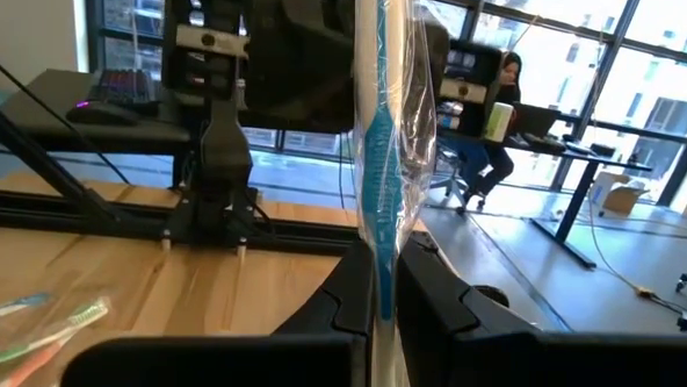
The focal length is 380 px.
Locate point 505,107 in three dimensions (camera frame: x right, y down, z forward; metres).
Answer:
(0.948, -0.503, 2.168)

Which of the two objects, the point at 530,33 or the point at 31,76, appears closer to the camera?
the point at 31,76

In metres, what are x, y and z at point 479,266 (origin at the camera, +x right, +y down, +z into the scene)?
(0.904, 0.484, 2.475)

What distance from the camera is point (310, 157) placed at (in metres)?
3.78

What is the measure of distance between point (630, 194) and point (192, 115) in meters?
4.29

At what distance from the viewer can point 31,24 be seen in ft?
9.29

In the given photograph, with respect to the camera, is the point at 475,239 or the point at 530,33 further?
the point at 530,33

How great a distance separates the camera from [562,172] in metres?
3.80

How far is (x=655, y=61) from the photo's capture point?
3563 mm

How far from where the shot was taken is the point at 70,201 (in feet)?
1.89

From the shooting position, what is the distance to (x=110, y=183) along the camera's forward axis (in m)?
0.69

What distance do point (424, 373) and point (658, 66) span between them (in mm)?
4853

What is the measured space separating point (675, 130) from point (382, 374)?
17.127 ft

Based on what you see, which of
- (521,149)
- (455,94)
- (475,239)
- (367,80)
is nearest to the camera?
(367,80)

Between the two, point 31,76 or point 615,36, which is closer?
point 31,76

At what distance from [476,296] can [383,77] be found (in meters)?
0.06

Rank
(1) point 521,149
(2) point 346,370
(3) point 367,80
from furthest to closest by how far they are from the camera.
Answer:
(1) point 521,149 → (3) point 367,80 → (2) point 346,370

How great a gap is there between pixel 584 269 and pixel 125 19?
408.7 cm

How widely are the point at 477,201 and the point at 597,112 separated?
160.0 cm

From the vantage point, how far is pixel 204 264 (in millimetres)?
530

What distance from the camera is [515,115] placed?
2280 mm

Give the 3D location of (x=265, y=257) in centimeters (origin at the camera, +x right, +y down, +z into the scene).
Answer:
(-11.9, 9.7, 57.6)

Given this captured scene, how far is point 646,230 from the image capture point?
359.4cm
